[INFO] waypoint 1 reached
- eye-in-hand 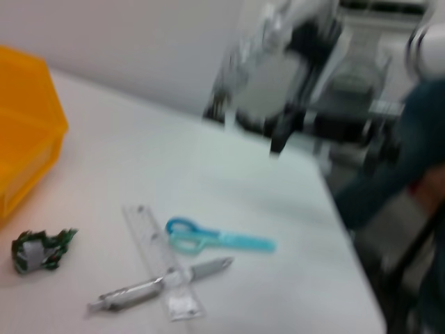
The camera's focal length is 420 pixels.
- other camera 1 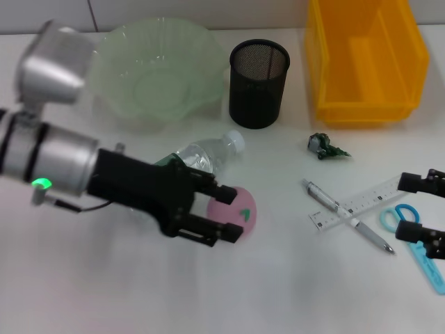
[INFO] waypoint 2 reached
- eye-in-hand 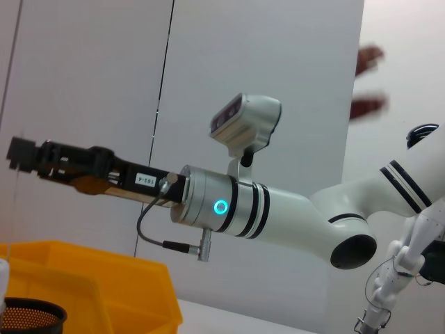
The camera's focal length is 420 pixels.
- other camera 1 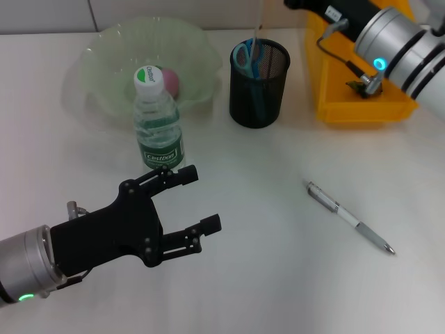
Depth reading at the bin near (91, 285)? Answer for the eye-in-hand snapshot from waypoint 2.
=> 0.407 m
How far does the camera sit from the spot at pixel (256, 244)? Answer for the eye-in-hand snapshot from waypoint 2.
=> 0.834 m
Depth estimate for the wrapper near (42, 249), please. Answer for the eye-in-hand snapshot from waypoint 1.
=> 0.322 m
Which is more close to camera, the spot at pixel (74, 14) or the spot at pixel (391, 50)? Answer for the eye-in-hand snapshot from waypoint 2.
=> the spot at pixel (74, 14)
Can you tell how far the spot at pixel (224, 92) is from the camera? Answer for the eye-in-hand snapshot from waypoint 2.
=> 0.873 m
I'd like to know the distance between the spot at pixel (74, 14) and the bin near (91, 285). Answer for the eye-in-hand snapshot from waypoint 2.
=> 0.592 m
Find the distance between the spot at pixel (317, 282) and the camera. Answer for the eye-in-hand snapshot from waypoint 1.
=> 0.444 m
